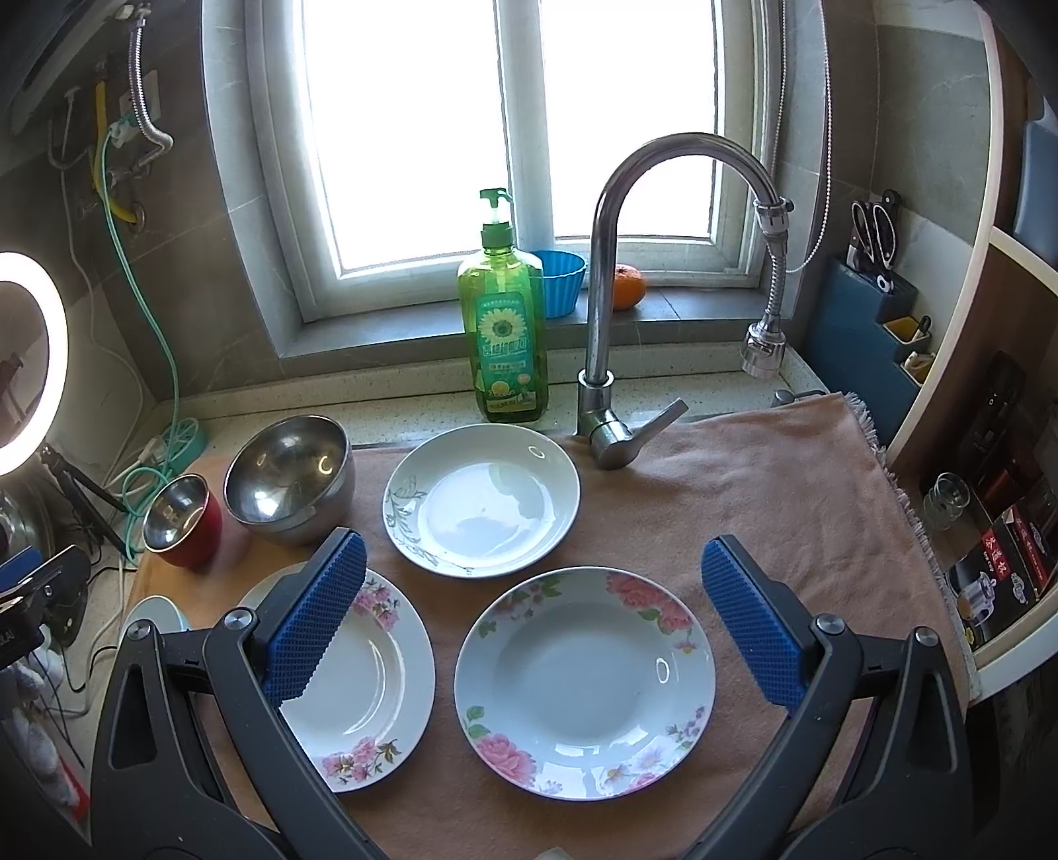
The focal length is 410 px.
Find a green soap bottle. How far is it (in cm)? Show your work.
Pixel: (501, 288)
Edge pixels: (462, 308), (543, 303)
Apparent size = √((543 − 462)² + (308 − 303)²) = 81 px
Physical size ≈ 8.6 cm
Distance = focal length × physical size / apparent size = 410 × 8.6 / 81 = 43.5 cm
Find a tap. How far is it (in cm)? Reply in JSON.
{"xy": [615, 446], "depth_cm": 38.2}
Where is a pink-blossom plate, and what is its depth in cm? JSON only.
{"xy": [586, 679], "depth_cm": 25.3}
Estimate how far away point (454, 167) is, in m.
0.512
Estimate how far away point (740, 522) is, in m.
0.344
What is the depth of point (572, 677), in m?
0.255
